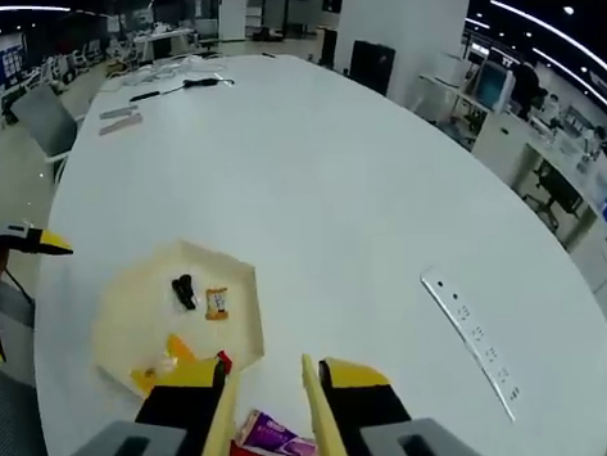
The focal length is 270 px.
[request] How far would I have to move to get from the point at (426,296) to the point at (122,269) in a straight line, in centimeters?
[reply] Approx. 45.0 centimeters
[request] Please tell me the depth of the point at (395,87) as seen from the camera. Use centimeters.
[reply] Approx. 240.2 centimeters
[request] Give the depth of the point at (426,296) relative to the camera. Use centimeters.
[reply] Approx. 36.8 centimeters
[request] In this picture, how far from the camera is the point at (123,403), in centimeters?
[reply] Approx. 20.1 centimeters
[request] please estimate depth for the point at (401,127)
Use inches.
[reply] Approx. 32.1 inches
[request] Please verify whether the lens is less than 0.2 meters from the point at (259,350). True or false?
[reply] False
